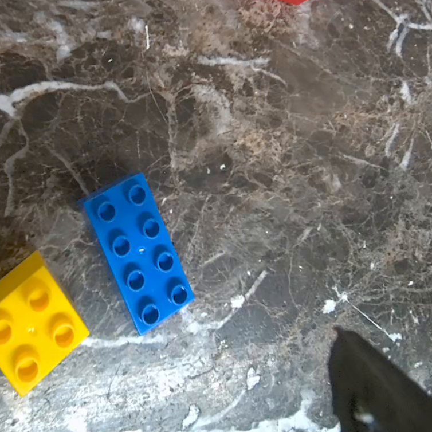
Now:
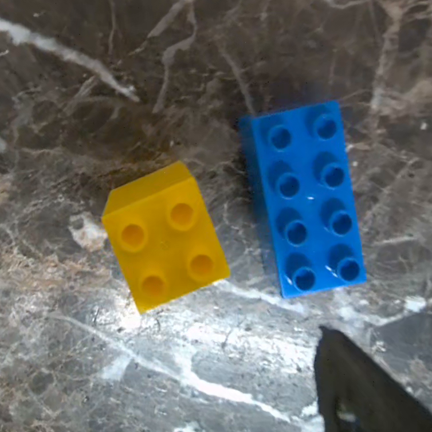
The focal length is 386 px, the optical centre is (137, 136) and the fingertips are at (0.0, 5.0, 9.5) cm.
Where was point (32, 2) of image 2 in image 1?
out of view
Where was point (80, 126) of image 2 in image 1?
out of view
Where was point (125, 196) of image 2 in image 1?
out of view
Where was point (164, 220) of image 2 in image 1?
[26, 309]
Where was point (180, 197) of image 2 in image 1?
[37, 283]
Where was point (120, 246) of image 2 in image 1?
out of view
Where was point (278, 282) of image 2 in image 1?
[134, 324]
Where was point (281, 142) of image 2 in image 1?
[108, 215]
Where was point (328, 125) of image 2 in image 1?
[139, 192]
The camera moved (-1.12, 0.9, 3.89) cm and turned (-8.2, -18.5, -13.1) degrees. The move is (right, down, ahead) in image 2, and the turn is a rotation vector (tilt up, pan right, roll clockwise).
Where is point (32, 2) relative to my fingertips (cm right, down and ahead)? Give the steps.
In image 1: out of view, so can't triangulate
Depth by eye ~ 15.3 cm
Right of the camera ~ -4.2 cm
Down from the camera ~ -5.0 cm
From the fingertips = (right, down, depth) - fingertips = (-4.2, -5.0, 15.3) - (0.0, 5.0, 9.5) = (-4.2, -10.0, 5.8) cm
Between the fingers? no
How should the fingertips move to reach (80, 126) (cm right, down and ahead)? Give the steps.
In image 1: out of view, so can't triangulate
Depth by eye ~ 15.6 cm
Right of the camera = (x - centre x) * depth / focal length = (80 - 137) * 15.6 / 386 = -2.3 cm
Down from the camera = (y - centre y) * depth / focal length = (126 - 136) * 15.6 / 386 = -0.4 cm
From the fingertips = (right, down, depth) - fingertips = (-2.3, -0.4, 15.6) - (0.0, 5.0, 9.5) = (-2.3, -5.4, 6.1) cm
Between the fingers? no
